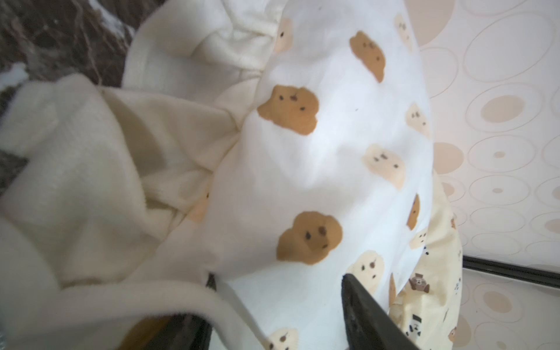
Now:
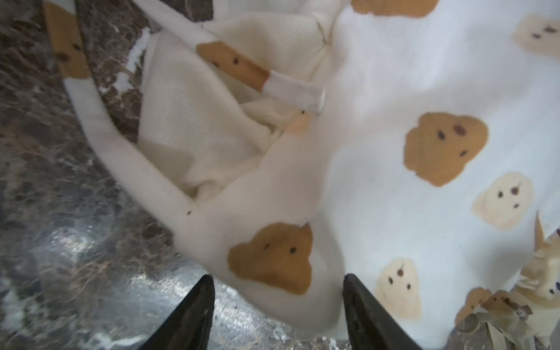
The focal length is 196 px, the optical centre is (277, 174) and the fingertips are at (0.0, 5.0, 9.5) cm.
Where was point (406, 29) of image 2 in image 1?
[294, 140]
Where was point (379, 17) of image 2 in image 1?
[276, 125]
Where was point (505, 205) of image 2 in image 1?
[367, 276]
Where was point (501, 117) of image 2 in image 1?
[354, 218]
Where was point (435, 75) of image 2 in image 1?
[315, 178]
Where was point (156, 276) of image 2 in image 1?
out of view
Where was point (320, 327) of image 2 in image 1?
out of view
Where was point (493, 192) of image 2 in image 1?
[358, 266]
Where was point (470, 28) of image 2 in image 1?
[338, 146]
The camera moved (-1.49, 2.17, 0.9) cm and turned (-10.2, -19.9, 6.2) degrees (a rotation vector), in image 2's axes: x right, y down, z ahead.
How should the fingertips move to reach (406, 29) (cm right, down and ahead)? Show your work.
Match in image 1: (294, 140)
Lens distortion: small, but non-square pixels can throw off triangulation
Depth by eye ≈ 8.4 cm
Right of the camera ≈ 5.6 cm
Down from the camera ≈ -5.9 cm
From the fingertips = (right, down, depth) - fingertips = (5.6, -5.9, 8.4) - (0.0, 5.0, 9.5) = (5.6, -10.9, -1.1) cm
Is that point where the fingertips would close? no
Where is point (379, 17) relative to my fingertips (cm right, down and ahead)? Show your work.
Match in image 1: (276, 125)
Lens distortion: small, but non-square pixels can throw off triangulation
Depth by eye ≈ 8.6 cm
Right of the camera ≈ 4.4 cm
Down from the camera ≈ -6.5 cm
From the fingertips = (right, down, depth) - fingertips = (4.4, -6.5, 8.6) - (0.0, 5.0, 9.5) = (4.4, -11.5, -0.9) cm
Is that point where the fingertips would close? no
